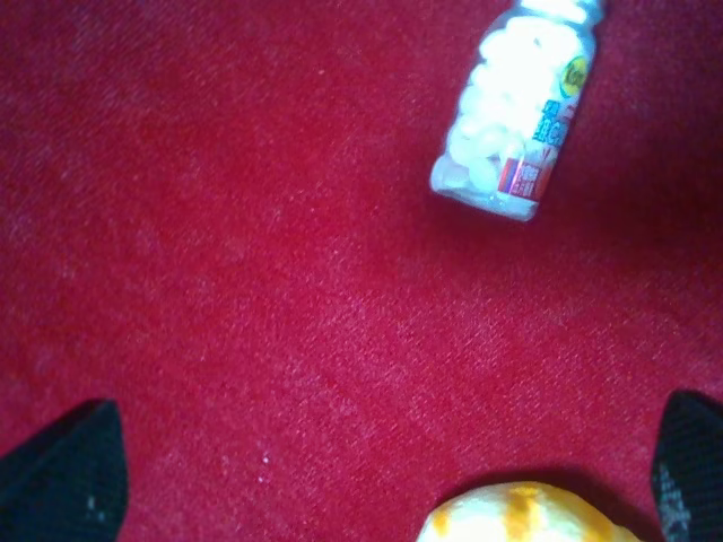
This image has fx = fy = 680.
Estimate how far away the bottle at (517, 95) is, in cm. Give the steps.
True span ≈ 3.8 cm
Edges: (470, 77), (572, 116)
Span in the image = sqrt((572 - 470)^2 + (116 - 77)^2) = 109 px
Depth = focal length * true span / span in the image = 680 * 3.8 / 109 = 23.7 cm
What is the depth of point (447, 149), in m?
0.250
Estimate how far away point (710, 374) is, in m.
0.276
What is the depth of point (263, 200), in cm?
27.0
